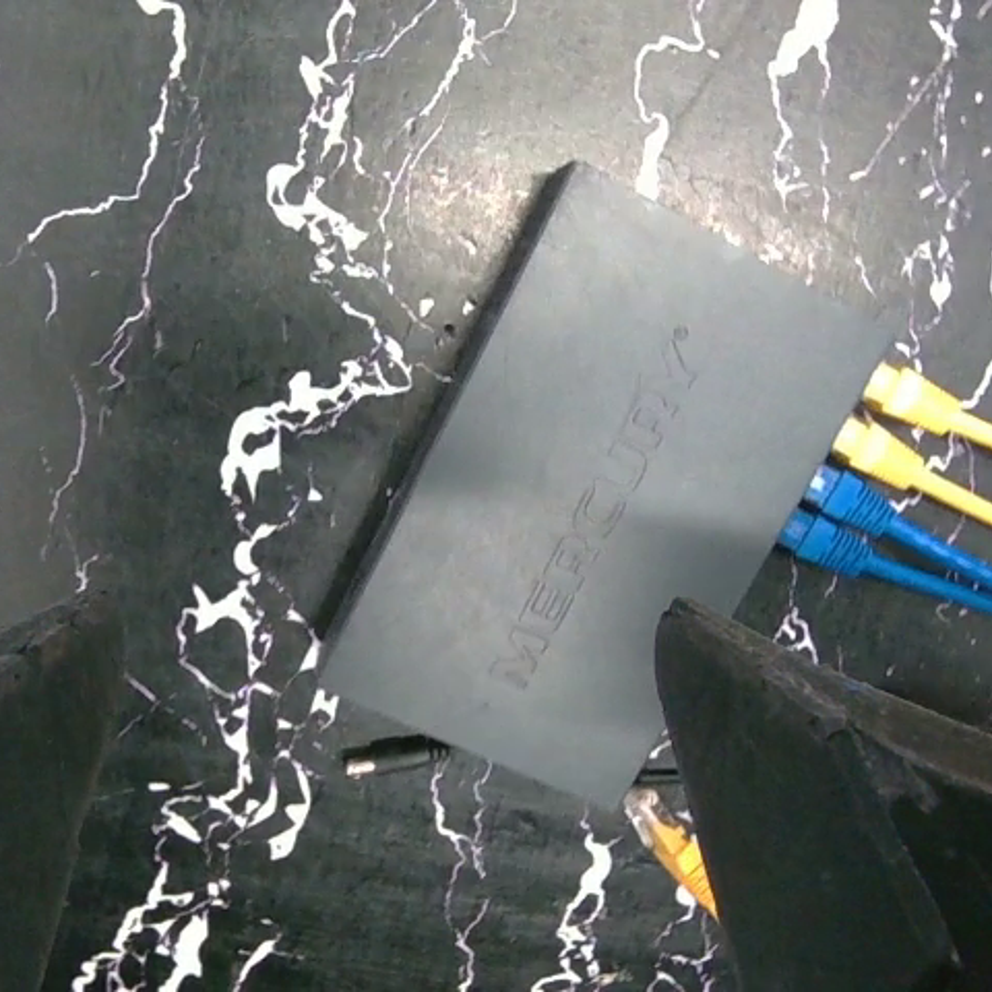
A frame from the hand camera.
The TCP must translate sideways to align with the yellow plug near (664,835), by 8.6 cm right.
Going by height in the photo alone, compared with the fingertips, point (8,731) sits lower.
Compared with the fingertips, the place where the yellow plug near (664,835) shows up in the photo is lower.
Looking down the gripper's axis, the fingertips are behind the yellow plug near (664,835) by 1.8 cm.
